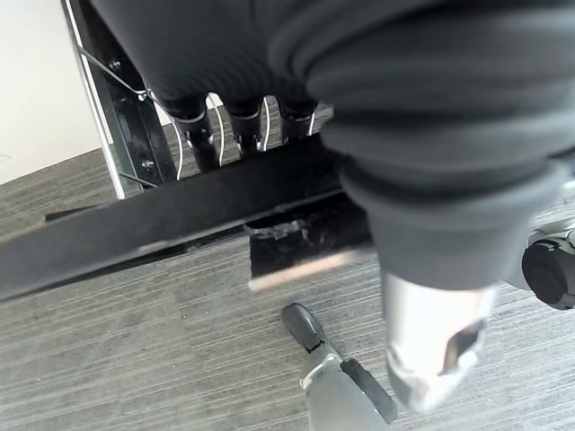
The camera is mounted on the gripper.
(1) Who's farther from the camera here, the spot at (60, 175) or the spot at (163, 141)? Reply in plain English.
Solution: My answer is the spot at (60, 175).
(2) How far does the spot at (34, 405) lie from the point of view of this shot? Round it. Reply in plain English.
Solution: Roughly 28 in from the viewpoint.
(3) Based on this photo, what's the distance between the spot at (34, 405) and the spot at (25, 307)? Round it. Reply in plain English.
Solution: Close to 10 in.
